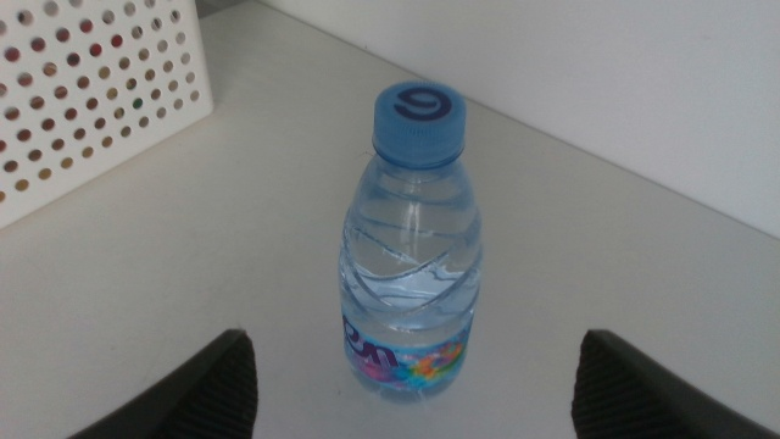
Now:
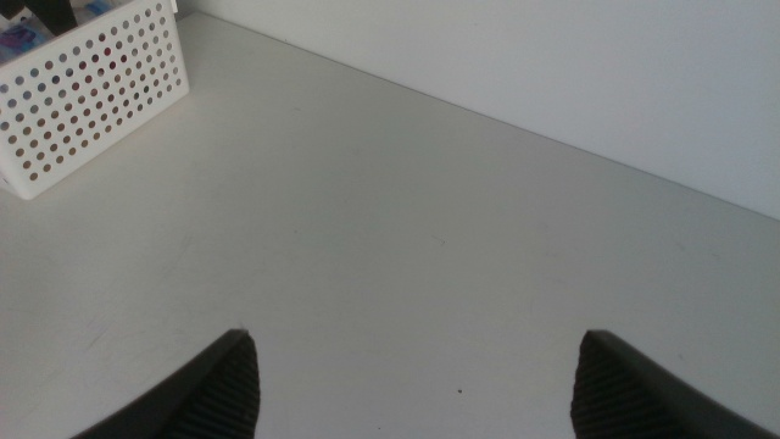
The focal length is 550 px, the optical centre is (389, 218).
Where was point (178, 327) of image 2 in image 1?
out of view
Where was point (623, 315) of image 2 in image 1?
out of view
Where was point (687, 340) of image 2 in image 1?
out of view
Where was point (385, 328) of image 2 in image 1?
out of view
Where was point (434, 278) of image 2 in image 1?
out of view
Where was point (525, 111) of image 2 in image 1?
[744, 199]
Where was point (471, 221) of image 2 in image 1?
hidden
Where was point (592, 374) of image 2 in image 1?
on the gripper
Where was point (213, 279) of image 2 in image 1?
out of view
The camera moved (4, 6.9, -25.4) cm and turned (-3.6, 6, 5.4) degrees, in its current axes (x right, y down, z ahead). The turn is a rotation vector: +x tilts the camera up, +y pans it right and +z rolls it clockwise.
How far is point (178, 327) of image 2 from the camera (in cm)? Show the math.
Same point in image 1: out of view, so can't triangulate
Depth by eye ≈ 48.3 cm
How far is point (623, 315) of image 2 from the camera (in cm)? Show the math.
Same point in image 1: out of view, so can't triangulate
Depth by eye ≈ 48.8 cm
